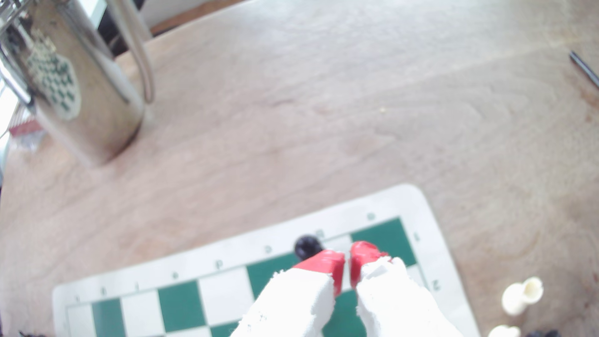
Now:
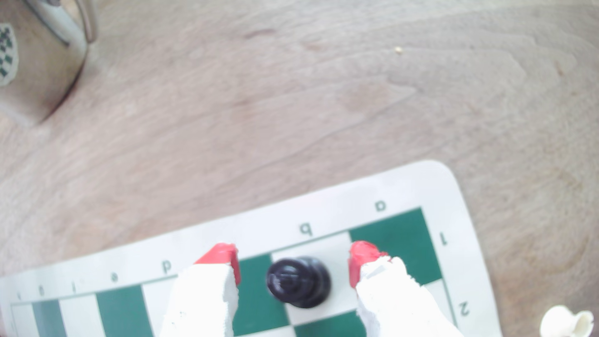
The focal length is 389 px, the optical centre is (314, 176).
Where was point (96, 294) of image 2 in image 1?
[158, 289]
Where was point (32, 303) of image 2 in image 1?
[91, 303]
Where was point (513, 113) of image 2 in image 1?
[469, 147]
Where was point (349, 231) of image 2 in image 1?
[350, 234]
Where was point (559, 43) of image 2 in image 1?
[513, 88]
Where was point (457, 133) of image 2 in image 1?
[425, 165]
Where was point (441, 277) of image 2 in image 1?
[416, 263]
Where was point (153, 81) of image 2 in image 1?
[205, 136]
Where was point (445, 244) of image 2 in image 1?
[418, 240]
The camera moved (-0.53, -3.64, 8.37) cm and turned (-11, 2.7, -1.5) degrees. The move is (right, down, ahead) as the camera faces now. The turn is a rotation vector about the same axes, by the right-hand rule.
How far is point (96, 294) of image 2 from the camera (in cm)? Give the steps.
Match in image 1: (158, 289)
Lens distortion: too large to triangulate
Depth by eye ≈ 17.9 cm
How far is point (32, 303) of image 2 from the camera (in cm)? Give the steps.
Match in image 1: (91, 303)
Lens distortion: too large to triangulate
Depth by eye ≈ 17.9 cm
